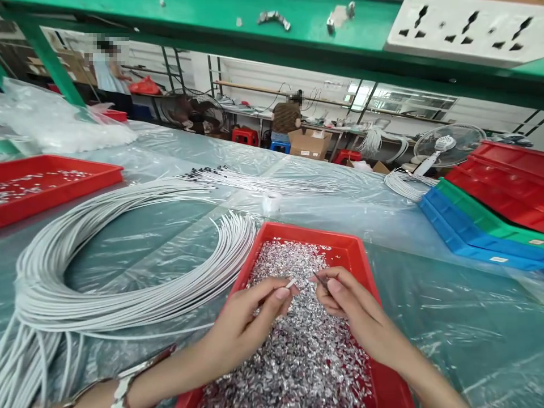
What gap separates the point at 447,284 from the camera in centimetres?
37.7

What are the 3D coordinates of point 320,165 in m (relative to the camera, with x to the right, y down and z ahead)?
(0.277, -0.287, 0.984)

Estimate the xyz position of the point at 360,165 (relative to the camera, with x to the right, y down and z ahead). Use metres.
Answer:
(0.829, -0.481, 1.580)

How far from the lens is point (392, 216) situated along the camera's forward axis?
0.604 meters

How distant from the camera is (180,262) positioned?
0.389 metres

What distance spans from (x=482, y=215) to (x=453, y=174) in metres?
0.257

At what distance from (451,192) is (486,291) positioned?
0.390 metres

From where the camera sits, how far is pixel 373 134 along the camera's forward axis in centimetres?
211.3

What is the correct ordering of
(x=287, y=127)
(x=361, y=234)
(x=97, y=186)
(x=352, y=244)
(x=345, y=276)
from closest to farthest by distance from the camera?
(x=345, y=276), (x=352, y=244), (x=361, y=234), (x=97, y=186), (x=287, y=127)

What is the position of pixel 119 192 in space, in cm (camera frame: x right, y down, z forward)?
(-40.7, -3.9, 53.5)

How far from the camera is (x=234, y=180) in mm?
725

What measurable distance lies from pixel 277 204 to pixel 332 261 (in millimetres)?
279

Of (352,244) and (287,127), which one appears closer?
(352,244)

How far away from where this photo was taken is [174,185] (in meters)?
0.634

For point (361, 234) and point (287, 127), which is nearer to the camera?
point (361, 234)

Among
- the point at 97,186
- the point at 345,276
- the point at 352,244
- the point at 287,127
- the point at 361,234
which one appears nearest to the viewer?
the point at 345,276

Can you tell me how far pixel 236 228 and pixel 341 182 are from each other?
58.9 cm

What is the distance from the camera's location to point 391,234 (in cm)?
51.2

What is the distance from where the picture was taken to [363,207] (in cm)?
64.4

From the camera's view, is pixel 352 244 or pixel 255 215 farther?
pixel 255 215

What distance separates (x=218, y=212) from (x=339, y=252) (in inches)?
14.62

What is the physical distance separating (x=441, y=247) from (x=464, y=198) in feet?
0.697

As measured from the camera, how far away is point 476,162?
1.642 feet
